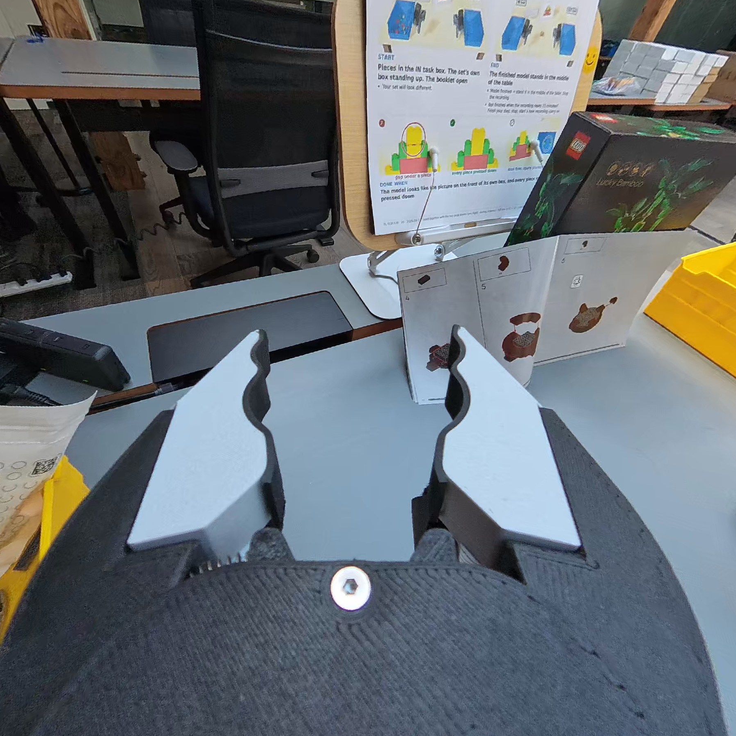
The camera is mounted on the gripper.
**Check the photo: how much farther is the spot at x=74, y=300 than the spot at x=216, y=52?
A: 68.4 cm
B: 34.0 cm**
A

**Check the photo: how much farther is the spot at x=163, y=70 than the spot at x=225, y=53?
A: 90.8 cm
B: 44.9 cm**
B

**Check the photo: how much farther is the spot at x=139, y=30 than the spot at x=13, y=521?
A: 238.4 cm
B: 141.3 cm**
A

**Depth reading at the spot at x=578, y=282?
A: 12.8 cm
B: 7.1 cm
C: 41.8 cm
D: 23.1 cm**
C

